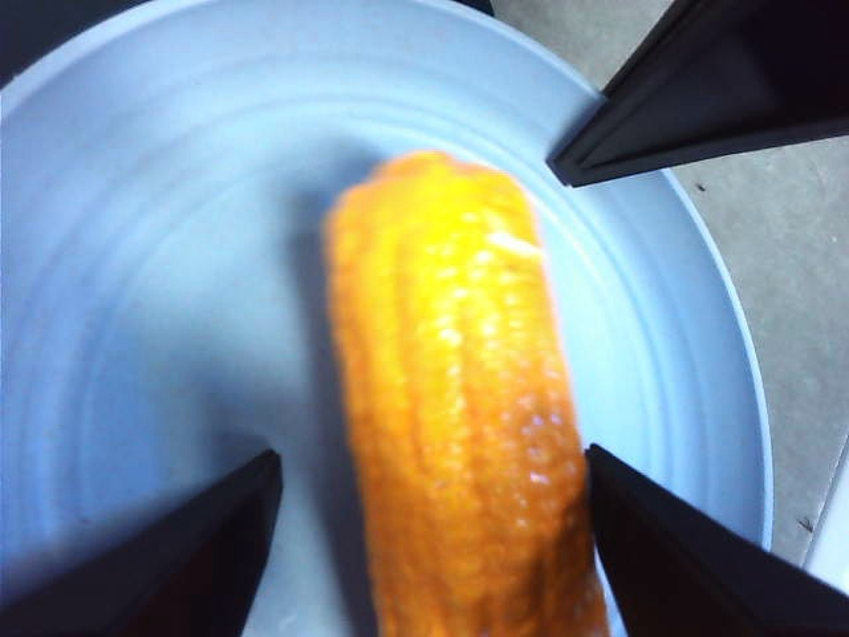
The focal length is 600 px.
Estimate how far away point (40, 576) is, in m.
0.109
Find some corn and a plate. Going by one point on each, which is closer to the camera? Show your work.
Corn: pixel (458, 438), depth ≈ 10.4 cm
Plate: pixel (158, 267), depth ≈ 13.4 cm
Compare the depths: 10.4 < 13.4
Answer: corn
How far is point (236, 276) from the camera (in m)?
0.145
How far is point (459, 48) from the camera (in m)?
0.152
